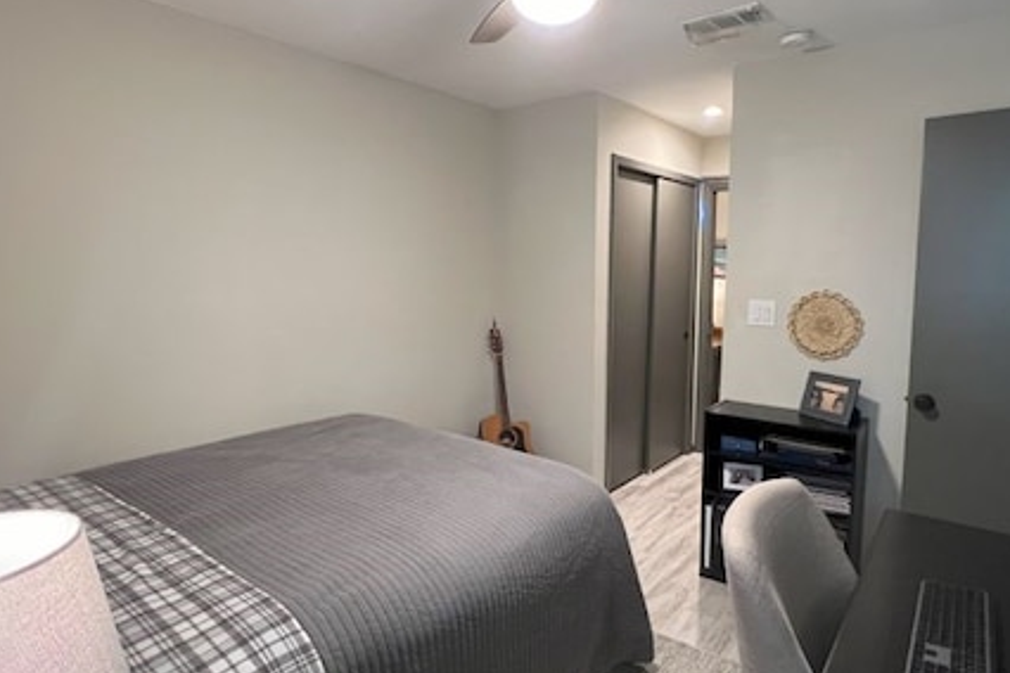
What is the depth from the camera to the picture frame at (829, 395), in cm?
267.8
